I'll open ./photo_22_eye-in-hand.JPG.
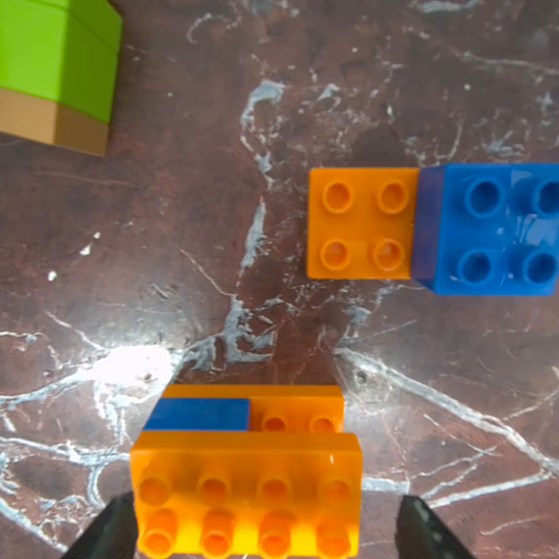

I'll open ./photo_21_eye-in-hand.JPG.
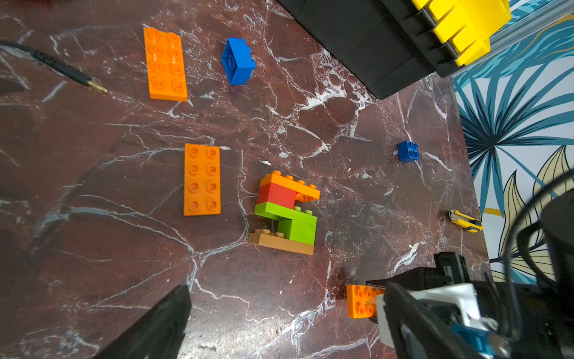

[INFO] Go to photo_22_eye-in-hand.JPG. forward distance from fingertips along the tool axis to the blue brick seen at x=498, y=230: 3.5 centimetres.
